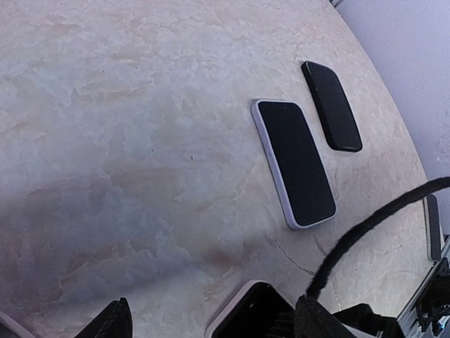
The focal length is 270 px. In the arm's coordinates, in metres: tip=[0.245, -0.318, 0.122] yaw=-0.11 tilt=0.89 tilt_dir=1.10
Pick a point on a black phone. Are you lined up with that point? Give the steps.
Black phone: at (237, 332)
Spot straight below the gripper: (152, 295)
Offset right in the picture ≈ 0.072 m
Offset up in the picture ≈ -0.035 m
Picture right, in the arm's axes = (cos(yaw), sin(yaw)) = (cos(-0.11), sin(-0.11)) = (0.994, -0.110)
Picture up, in the arm's axes = (-sin(yaw), cos(yaw)) = (0.110, 0.994)
Move = offset right · picture right + offset up · picture up = 0.072 · (0.994, -0.110) + (-0.035) · (0.110, 0.994) = (0.068, -0.043) m
Goal = tip + move = (0.245, -0.318) + (0.068, -0.043) = (0.313, -0.361) m
Distance to move = √(0.068² + (-0.043)²) = 0.080 m
Lined up (within 0.02 m)? 0.080 ≥ 0.02, so no
